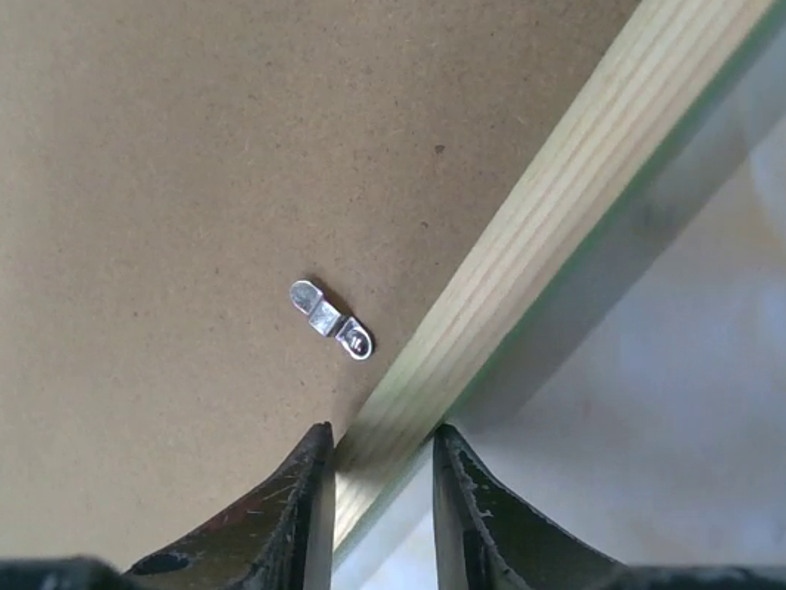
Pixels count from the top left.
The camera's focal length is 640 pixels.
Q: My fingers vs the small metal clip @ column 328, row 321: how far apart, left to right (cm)?
A: 1.3 cm to the left
Q: How far ahead of your fingertips is the small metal clip @ column 328, row 321, counting only the way the gripper faces (cm)?
A: 1.8 cm
